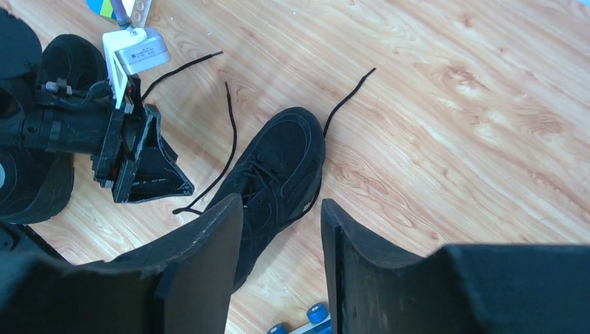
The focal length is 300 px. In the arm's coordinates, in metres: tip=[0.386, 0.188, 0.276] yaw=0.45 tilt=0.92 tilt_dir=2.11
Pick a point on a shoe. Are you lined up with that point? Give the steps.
Shoe: at (275, 174)
Spot straight below the gripper: (308, 186)
Offset right in the image ≈ -0.035 m
Offset up in the image ≈ 0.016 m
Image right, in the arm's axes = (cos(yaw), sin(yaw)) = (cos(0.45), sin(0.45)) = (0.900, 0.435)
Image up, in the arm's axes = (-sin(yaw), cos(yaw)) = (-0.435, 0.900)
Move = offset right · image right + offset up · image up = -0.035 · (0.900, 0.435) + 0.016 · (-0.435, 0.900) = (-0.038, -0.001) m
Goal = tip + move = (0.386, 0.188) + (-0.038, -0.001) = (0.348, 0.187) m
Length of the move = √((-0.038)² + (-0.001)²) = 0.038 m
Lined up (within 0.02 m)? 0.038 ≥ 0.02, so no
